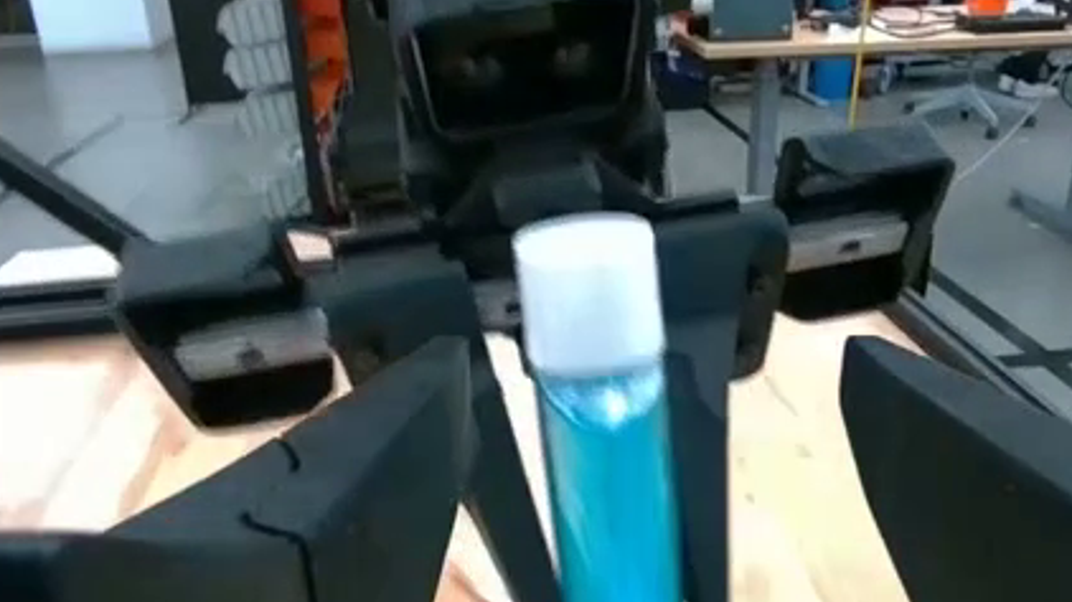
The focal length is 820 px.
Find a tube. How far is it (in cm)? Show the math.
Pixel: (598, 453)
Edges: (544, 454), (668, 443)
Size in pixels = sqrt((668 - 544)^2 + (454 - 443)^2) = 124 px
True size: about 2.0 cm
Depth = focal length * true size / size in pixels = 820 * 2.0 / 124 = 13.2 cm
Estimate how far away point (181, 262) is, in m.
0.170
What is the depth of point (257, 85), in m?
2.608
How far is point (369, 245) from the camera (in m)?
0.178
